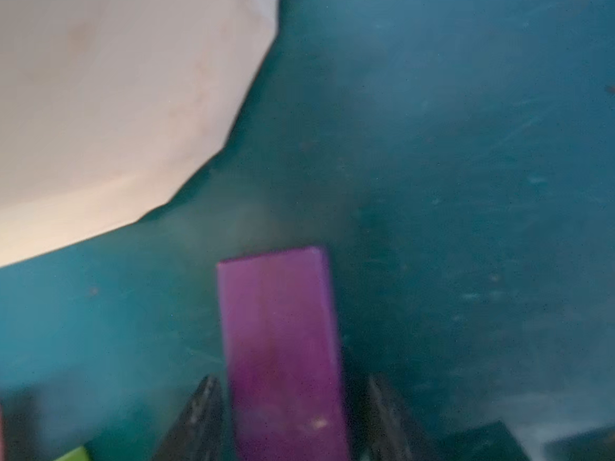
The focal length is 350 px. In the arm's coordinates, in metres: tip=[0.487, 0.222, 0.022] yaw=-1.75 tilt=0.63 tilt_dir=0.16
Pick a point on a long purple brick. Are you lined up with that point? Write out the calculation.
Long purple brick: at (279, 337)
Going straight down, the gripper lands at: (288, 399)
Offset right in the image: about 0.000 m
Offset up in the image: about 0.017 m
Image right, in the arm's axes = (cos(yaw), sin(yaw)) = (cos(-1.75), sin(-1.75)) = (-0.178, -0.984)
Image up, in the arm's axes = (-sin(yaw), cos(yaw)) = (0.984, -0.178)
Move = offset right * image right + offset up * image up = 0.000 * (-0.178, -0.984) + 0.017 * (0.984, -0.178) = (0.017, -0.003) m
Goal = tip + move = (0.487, 0.222) + (0.017, -0.003) = (0.504, 0.219) m
Length of the move = sqrt(0.017^2 + (-0.003)^2) = 0.017 m
Lined up (within 0.02 m)? 0.017 < 0.02, so yes
